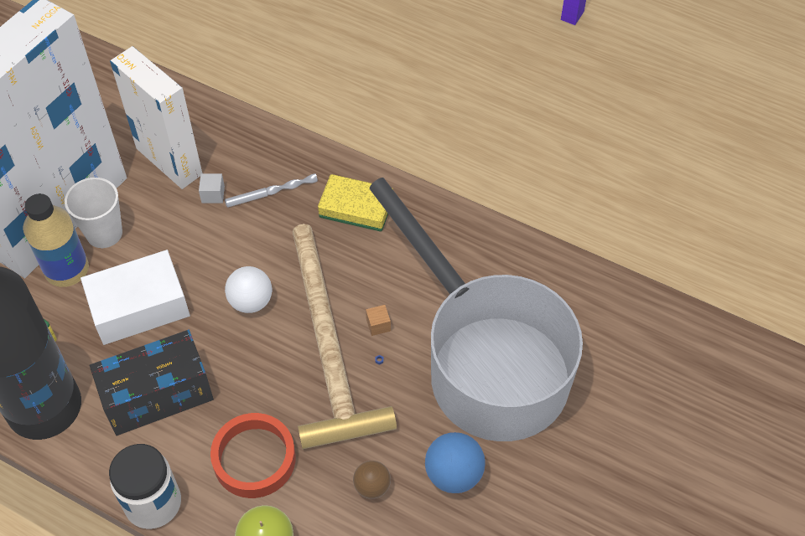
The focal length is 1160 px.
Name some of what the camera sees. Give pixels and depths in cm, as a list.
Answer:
- hammer (331,360): 136.7 cm
- ball (454,462): 125.6 cm

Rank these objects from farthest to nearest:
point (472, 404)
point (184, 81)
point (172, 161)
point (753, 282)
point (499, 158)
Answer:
point (499, 158) > point (753, 282) > point (184, 81) > point (172, 161) > point (472, 404)

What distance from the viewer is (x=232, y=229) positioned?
4.917 feet

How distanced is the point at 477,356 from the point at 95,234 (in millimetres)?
498

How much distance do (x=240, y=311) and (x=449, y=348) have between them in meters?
0.26

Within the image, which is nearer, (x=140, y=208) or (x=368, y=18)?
(x=140, y=208)

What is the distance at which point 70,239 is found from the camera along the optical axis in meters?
1.39

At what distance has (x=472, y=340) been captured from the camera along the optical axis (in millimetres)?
1406

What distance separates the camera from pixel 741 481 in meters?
1.31

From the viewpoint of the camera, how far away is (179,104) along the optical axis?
4.654 ft

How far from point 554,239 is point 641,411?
257 millimetres

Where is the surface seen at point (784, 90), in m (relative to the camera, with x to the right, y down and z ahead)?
(0.825, -0.383, 2.515)

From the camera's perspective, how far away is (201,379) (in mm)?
1317

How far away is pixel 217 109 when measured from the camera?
1.61 meters

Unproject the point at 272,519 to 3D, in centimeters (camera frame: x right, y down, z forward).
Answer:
(-13.7, 26.6, 122.9)

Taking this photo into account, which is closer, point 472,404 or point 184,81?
point 472,404

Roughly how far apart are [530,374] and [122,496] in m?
0.49

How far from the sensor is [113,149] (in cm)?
148.4
